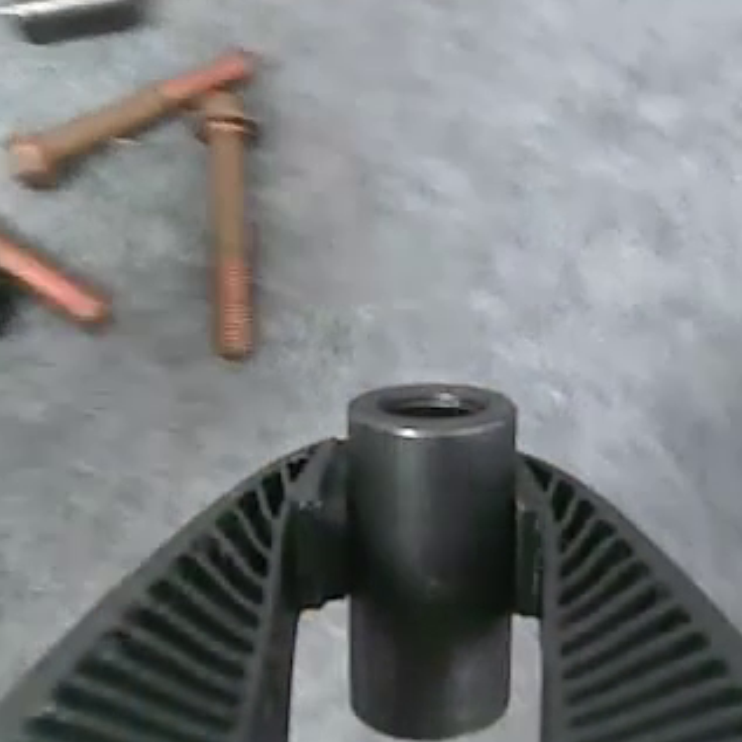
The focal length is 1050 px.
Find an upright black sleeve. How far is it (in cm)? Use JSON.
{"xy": [429, 619], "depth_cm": 11.8}
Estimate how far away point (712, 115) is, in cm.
30.7
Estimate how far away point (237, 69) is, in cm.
31.0
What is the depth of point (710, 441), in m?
0.27
